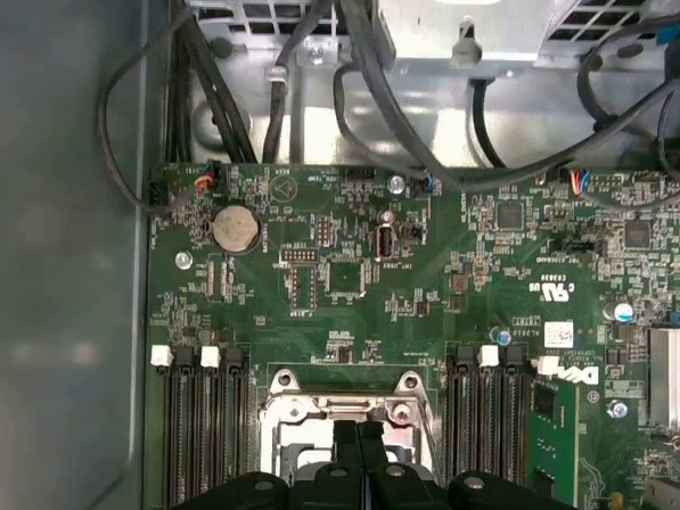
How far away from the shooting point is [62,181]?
0.460 ft

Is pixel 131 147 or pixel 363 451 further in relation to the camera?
pixel 131 147

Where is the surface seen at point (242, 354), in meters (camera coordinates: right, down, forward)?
(-0.040, 0.041, 0.184)

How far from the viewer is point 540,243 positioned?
0.204 metres

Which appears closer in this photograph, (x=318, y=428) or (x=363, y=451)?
(x=363, y=451)

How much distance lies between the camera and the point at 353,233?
0.667ft

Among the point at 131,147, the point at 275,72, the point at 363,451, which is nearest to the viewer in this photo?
the point at 363,451

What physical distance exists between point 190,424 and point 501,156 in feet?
0.621

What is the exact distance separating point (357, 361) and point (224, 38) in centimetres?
16.3

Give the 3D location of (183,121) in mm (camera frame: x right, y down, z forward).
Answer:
(-75, -65, 218)

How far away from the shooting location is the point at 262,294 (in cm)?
20.1

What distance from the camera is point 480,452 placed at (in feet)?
0.643

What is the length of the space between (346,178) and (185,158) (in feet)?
0.259

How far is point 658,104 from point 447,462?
0.187m

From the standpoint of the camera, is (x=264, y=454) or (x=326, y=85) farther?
(x=326, y=85)

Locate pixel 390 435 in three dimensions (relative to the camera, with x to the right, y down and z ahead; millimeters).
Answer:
(21, 77, 191)

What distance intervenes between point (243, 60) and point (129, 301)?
12.8 cm

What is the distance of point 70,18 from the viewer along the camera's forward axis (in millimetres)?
144

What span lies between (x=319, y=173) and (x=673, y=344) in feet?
0.554

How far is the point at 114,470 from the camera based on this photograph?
0.577 feet

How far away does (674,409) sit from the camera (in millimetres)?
190

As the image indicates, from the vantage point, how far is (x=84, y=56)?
0.502 ft

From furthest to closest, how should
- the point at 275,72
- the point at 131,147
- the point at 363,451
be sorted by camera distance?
the point at 275,72 > the point at 131,147 > the point at 363,451
